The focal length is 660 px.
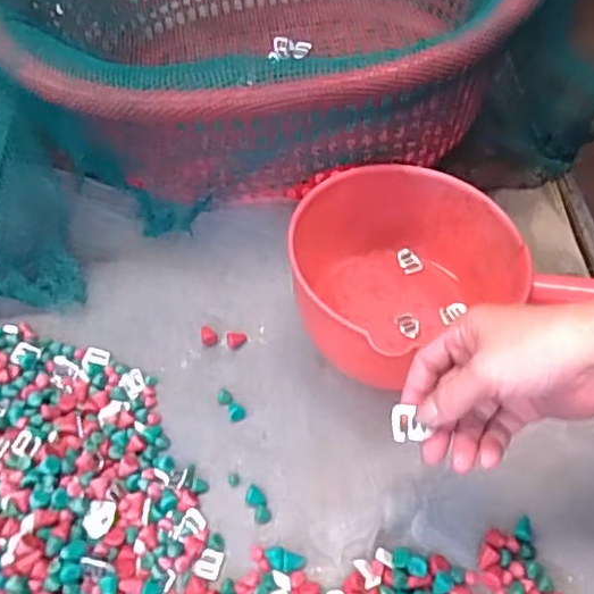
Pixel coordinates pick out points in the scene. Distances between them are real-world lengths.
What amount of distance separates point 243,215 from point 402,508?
322 millimetres

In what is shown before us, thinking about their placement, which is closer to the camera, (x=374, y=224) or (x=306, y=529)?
(x=306, y=529)

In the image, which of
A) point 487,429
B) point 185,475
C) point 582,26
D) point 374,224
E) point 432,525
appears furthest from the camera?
point 582,26

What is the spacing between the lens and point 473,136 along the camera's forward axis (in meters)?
0.647

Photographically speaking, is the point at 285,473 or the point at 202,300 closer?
the point at 285,473

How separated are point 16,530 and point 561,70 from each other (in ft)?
2.024

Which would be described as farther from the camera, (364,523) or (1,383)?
(1,383)

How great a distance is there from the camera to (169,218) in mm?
656

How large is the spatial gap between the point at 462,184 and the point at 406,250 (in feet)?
0.309

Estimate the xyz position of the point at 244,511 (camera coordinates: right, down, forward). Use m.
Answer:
(-0.038, 0.163, 0.525)

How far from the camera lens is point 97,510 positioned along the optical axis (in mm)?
525

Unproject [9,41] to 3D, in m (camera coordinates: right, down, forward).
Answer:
(-0.232, -0.209, 0.541)

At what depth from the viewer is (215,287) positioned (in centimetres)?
63.0

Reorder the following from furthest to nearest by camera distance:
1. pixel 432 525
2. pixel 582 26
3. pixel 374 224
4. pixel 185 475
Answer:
pixel 582 26
pixel 374 224
pixel 185 475
pixel 432 525

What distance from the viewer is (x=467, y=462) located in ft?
1.190

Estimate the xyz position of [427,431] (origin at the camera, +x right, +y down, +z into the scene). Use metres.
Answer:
(0.075, 0.075, 0.373)

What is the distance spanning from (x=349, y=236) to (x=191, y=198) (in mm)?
164

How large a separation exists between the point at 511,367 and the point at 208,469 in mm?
306

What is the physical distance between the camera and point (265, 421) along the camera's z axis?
1.846ft

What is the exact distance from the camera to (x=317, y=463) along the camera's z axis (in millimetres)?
535

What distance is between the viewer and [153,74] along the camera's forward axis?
0.511 metres

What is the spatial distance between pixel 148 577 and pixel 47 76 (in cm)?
38.6

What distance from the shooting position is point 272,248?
0.651 metres
